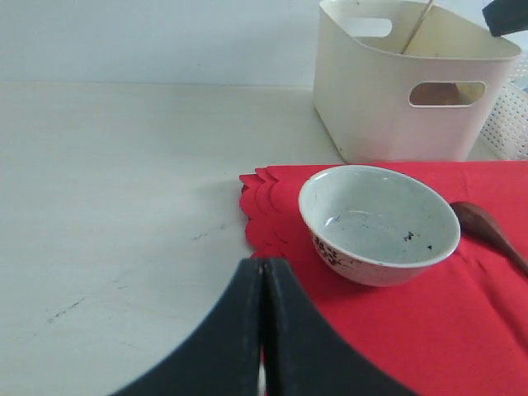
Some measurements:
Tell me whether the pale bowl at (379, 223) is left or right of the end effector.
Right

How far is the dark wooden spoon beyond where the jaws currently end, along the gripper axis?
23.7 centimeters

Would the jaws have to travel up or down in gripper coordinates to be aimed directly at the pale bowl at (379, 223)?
Down

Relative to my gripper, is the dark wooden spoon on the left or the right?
Right

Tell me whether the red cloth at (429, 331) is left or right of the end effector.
Right

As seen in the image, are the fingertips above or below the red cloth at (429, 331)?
Above

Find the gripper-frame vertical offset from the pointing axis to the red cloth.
Down: 14.0 centimeters

